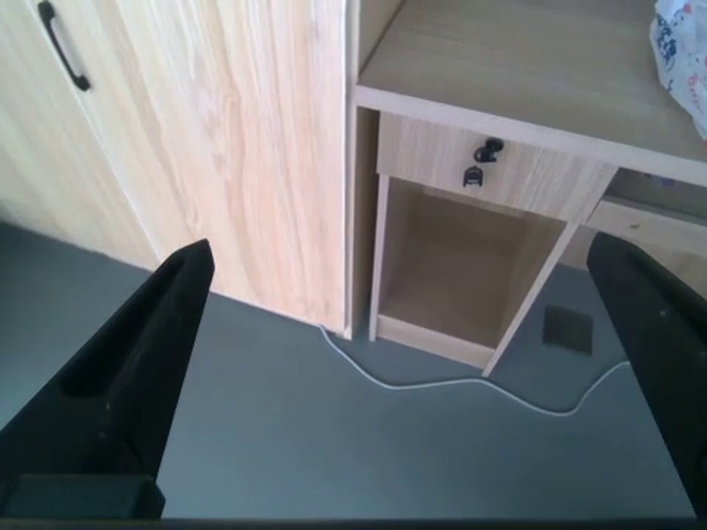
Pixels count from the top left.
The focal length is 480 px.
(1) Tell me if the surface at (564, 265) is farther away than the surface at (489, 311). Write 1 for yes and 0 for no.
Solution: 1
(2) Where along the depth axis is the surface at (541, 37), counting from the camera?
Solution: 64.9cm
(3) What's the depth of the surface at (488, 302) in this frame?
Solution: 106.4cm
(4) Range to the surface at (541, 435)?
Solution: 103.1cm
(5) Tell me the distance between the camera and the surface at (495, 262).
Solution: 112.9cm
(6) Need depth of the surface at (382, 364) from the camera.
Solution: 111.7cm
